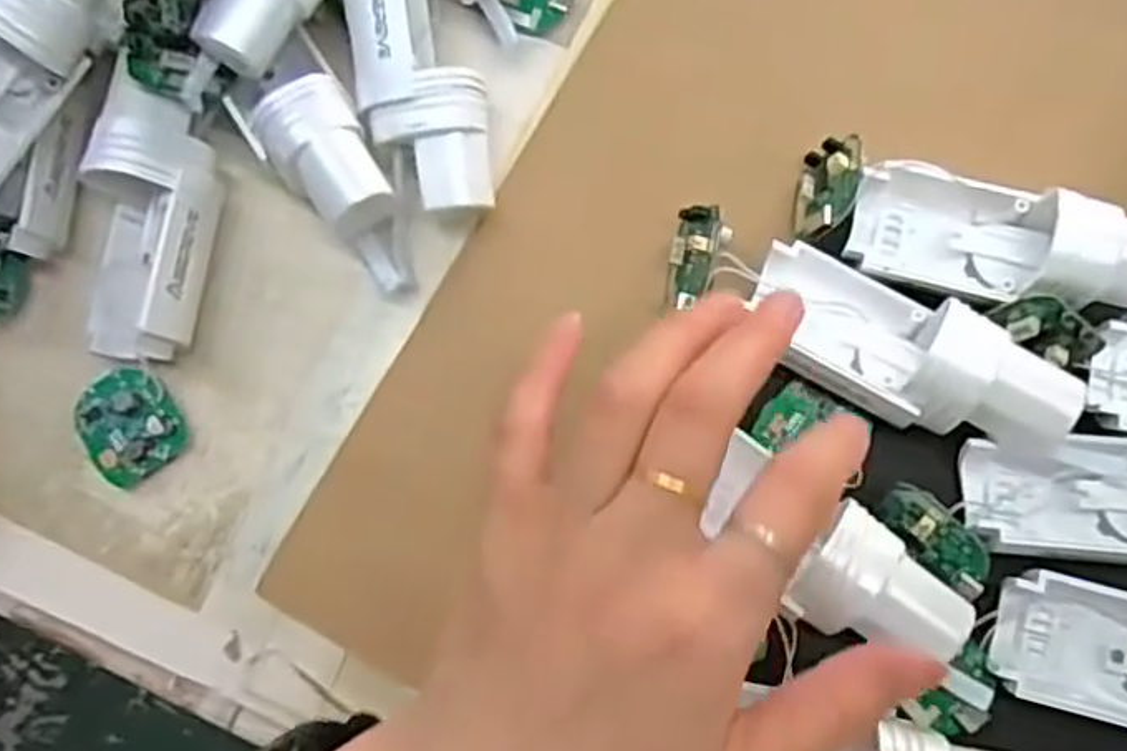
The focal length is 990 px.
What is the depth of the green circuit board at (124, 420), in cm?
30.7
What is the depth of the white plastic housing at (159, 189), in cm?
30.0
